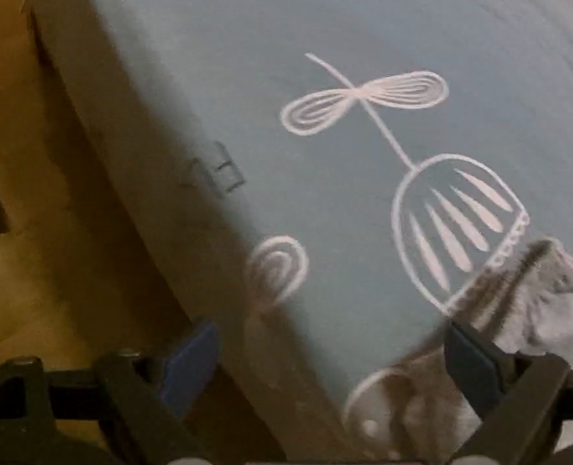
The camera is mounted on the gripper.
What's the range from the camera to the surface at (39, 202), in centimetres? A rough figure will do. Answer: 66 centimetres
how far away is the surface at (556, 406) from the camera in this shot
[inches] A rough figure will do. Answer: 3 inches
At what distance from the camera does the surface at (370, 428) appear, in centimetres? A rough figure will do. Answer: 22 centimetres
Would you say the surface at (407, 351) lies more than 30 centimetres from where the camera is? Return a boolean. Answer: False
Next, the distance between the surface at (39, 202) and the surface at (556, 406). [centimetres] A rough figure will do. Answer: 73 centimetres
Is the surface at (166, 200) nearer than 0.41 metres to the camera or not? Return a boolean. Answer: True
